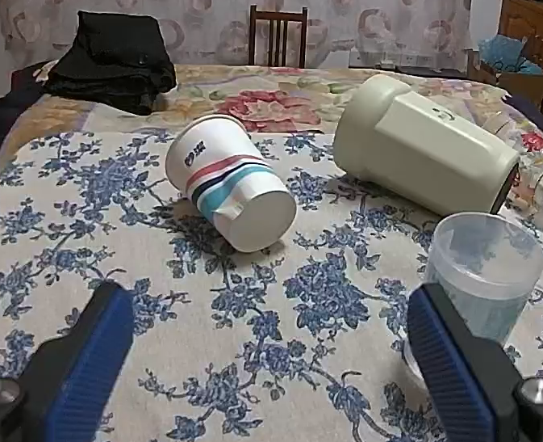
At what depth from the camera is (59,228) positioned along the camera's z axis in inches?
13.75

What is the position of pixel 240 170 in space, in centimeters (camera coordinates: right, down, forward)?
(-2.1, -3.3, 32.5)

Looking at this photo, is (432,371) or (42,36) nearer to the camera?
(432,371)

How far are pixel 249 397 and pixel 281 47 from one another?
6.756 ft

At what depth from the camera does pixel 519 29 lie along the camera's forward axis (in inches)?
77.81

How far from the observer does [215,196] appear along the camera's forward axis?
0.33m

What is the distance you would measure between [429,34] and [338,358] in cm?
217.6

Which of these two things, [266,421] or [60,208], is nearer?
[266,421]

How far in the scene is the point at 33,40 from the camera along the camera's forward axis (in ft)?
6.48

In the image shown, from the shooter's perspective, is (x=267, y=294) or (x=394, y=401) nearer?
(x=394, y=401)

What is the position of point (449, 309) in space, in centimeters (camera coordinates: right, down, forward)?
(4.0, 2.1, 10.5)

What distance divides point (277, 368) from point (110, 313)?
171mm

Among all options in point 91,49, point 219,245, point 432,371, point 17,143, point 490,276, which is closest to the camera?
point 432,371

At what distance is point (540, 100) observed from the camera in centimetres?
180.7

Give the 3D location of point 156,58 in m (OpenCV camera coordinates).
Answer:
(-0.294, -0.409, 1.194)

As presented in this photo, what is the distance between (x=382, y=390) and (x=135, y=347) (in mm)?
136

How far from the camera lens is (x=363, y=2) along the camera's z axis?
203.4cm

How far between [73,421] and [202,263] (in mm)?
253

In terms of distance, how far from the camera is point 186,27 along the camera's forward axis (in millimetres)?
2032

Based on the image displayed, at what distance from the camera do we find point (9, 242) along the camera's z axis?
330 millimetres

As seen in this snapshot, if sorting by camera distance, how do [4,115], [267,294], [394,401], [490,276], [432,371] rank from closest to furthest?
1. [432,371]
2. [490,276]
3. [394,401]
4. [267,294]
5. [4,115]

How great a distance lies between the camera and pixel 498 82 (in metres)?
1.80

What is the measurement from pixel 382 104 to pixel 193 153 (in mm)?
150
